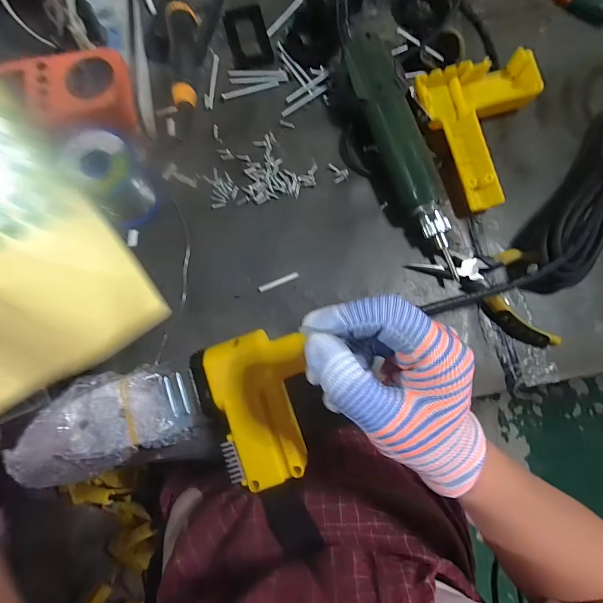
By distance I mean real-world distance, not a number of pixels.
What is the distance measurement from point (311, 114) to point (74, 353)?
0.32m

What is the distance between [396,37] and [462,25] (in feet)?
0.28

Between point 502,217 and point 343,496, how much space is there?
1.038 ft

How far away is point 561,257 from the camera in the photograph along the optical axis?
289 millimetres

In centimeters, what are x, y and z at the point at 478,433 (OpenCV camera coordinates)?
(10.3, 7.7, 19.3)

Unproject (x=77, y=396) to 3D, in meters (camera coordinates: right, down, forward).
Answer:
(-0.194, 0.082, 0.288)

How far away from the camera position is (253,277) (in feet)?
1.07

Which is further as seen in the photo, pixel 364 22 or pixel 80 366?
pixel 364 22

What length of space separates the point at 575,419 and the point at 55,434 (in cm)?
132.6

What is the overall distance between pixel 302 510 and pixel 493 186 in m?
0.36

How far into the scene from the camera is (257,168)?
0.34 meters

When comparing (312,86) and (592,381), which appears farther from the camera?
(592,381)

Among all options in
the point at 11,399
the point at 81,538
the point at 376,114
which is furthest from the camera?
the point at 81,538

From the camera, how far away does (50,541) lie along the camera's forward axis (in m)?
0.97

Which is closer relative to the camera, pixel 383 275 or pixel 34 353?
pixel 34 353

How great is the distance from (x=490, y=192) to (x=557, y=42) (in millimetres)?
231

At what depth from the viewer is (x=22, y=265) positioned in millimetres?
180

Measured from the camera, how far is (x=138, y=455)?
28.9 centimetres

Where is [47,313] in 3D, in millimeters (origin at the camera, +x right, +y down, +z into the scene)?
(-148, 7, 194)

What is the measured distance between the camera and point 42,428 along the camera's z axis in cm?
26.9

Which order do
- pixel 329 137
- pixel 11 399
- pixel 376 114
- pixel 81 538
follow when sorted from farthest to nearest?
pixel 81 538, pixel 329 137, pixel 376 114, pixel 11 399

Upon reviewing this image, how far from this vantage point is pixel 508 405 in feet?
3.43

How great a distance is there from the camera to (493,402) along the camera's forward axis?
3.442 feet
